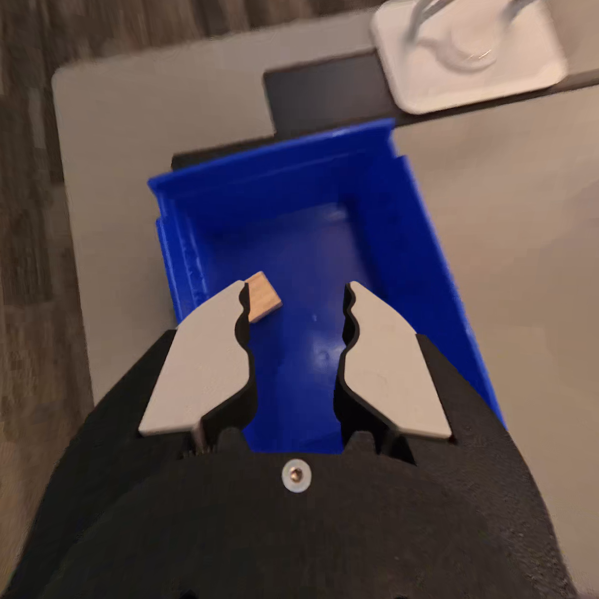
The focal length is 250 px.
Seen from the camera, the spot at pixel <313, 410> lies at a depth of eleven inches.
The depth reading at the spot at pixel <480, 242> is twelve inches.
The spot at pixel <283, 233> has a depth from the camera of twelve inches.
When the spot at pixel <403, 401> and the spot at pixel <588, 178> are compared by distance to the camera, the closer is the spot at pixel <403, 401>.
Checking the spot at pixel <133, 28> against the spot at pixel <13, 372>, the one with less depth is the spot at pixel <13, 372>.
